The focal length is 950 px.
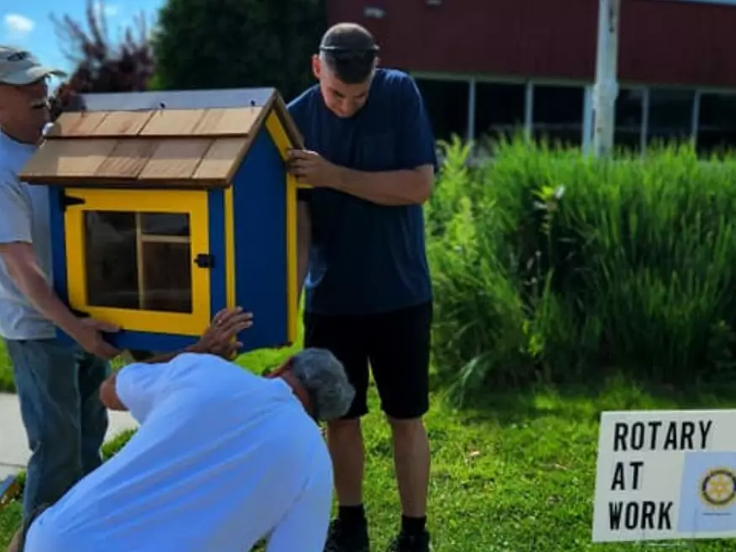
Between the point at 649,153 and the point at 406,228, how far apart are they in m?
3.46

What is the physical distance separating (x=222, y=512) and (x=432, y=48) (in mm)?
14201

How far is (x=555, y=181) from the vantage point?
17.7 ft

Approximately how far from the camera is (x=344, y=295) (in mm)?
2914

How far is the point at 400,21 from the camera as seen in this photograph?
1517 cm

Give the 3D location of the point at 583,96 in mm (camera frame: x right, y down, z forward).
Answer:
(3787, -3148, 16638)

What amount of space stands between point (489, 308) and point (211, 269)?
316 centimetres

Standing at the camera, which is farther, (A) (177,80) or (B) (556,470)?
(A) (177,80)

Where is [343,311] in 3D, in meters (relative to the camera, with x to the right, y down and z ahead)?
(-0.08, 0.11, 2.94)

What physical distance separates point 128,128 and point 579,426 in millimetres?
2954

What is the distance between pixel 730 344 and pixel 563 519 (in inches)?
85.7

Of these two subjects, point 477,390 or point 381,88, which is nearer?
point 381,88

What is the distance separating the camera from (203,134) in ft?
6.80

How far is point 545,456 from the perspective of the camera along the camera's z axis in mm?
4133

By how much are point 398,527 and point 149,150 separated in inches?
73.6

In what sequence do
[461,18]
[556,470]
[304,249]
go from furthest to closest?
[461,18] > [556,470] > [304,249]

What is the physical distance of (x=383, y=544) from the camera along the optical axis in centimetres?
329

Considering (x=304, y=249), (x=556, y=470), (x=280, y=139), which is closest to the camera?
(x=280, y=139)

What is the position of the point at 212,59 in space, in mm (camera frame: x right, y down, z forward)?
(-2638, -3670, 16091)

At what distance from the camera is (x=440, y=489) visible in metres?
3.81

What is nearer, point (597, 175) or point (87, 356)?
point (87, 356)

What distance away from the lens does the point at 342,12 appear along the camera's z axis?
50.6 ft

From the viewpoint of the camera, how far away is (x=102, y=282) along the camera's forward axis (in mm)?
2222
